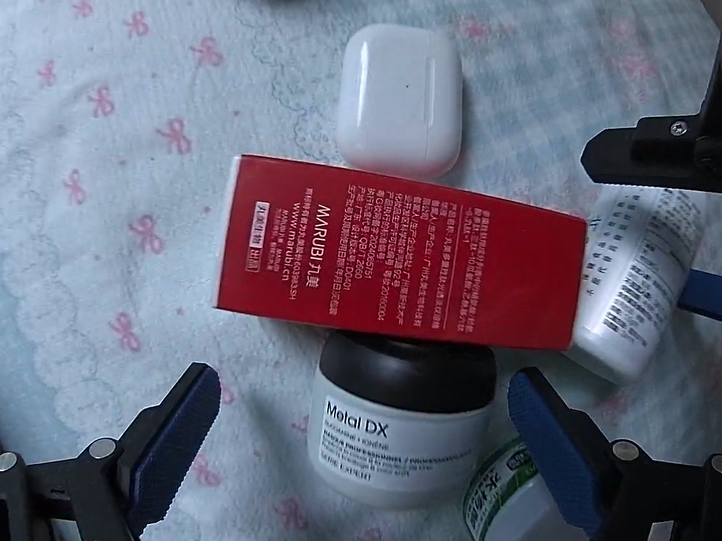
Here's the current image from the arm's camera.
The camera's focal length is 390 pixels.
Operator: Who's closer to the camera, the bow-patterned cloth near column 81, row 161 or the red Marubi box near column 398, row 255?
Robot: That would be the red Marubi box.
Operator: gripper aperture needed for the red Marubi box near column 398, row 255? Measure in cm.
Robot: 3.8 cm
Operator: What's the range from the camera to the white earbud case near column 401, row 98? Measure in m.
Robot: That's 0.115 m.
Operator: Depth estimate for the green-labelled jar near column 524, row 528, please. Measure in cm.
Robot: Around 9.0 cm.
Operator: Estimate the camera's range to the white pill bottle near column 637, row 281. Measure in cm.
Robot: The camera is 9.9 cm from the white pill bottle near column 637, row 281.
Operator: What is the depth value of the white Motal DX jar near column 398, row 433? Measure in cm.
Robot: Roughly 8.8 cm from the viewpoint.
